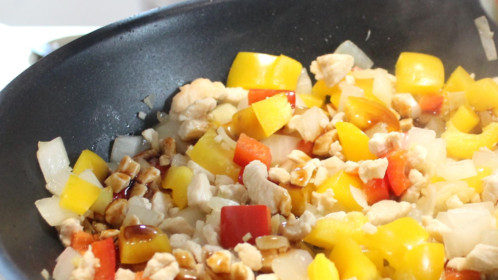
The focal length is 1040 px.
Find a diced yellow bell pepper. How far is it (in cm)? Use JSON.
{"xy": [263, 72], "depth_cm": 45.7}
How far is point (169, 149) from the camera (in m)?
0.429
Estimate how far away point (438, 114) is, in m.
0.464
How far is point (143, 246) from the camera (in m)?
0.376
